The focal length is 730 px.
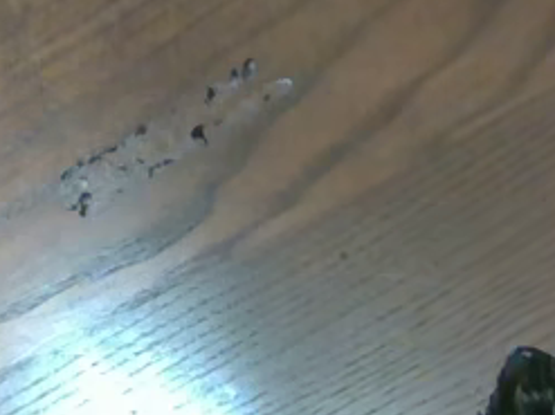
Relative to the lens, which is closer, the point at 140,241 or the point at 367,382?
the point at 140,241

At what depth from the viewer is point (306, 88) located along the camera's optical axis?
0.24 metres

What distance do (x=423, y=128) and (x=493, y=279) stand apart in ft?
0.19

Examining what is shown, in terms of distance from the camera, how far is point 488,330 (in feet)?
0.89

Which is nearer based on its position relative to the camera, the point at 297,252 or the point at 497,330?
the point at 297,252

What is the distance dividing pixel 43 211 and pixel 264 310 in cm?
8.1

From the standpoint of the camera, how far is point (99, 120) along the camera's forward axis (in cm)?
22.4

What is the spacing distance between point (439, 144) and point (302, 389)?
94 mm

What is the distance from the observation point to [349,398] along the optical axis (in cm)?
26.7

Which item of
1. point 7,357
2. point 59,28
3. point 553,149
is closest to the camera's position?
point 59,28

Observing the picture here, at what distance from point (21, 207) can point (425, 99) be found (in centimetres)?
13.4

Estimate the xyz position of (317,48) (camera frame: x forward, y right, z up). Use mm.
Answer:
(234, 12, 50)

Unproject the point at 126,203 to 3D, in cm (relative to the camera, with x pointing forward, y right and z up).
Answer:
(23.2, -4.9, 0.1)

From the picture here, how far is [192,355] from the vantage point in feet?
0.82

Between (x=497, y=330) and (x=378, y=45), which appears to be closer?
(x=378, y=45)

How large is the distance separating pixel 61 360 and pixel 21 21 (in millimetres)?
113

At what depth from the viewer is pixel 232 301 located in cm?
24.9

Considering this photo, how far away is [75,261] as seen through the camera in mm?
233

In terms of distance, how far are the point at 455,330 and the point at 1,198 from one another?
15.9 centimetres

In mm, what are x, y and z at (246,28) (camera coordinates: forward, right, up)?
(227, -10, 56)

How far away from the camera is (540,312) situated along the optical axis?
27.4 cm

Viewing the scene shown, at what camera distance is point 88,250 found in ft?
0.76

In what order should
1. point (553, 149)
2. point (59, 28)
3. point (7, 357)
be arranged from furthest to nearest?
1. point (553, 149)
2. point (7, 357)
3. point (59, 28)
